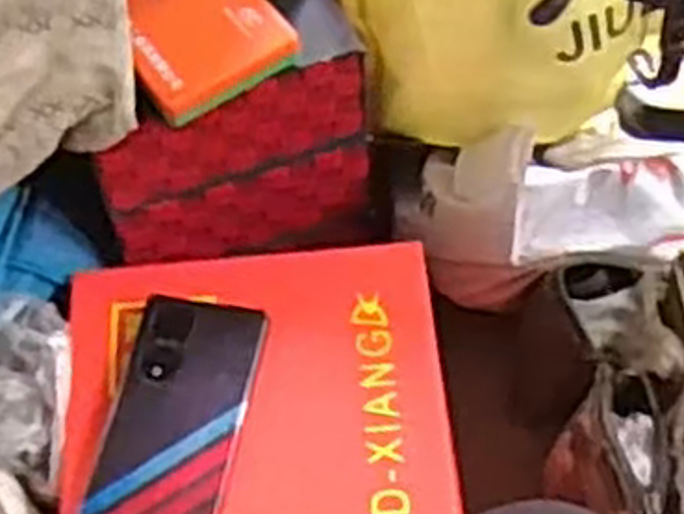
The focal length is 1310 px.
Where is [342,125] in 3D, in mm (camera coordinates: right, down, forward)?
(0, -81, 803)

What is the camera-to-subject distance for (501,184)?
2.597 feet

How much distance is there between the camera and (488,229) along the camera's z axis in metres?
0.821

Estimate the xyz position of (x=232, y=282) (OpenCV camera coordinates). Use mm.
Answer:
(-66, 16, 807)

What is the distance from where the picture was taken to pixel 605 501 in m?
0.747

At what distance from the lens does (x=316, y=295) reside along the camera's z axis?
79.4 cm

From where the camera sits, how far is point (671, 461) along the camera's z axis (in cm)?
74.6

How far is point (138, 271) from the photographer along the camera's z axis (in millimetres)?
815

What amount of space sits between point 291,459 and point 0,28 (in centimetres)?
28.3

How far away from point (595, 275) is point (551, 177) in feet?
0.226

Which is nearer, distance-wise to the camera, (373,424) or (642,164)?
(373,424)

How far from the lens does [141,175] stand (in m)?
0.765

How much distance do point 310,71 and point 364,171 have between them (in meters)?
0.108

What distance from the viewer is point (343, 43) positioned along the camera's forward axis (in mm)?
753

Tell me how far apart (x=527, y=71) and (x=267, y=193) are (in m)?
0.180

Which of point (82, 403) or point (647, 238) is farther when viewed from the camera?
point (647, 238)

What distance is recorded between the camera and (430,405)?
764mm

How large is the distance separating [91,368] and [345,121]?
0.209 m

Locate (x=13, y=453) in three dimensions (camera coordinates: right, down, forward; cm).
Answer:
(-18.1, 10.8, 74.7)

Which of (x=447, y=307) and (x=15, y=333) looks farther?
(x=447, y=307)

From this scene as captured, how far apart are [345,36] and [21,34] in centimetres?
17.9
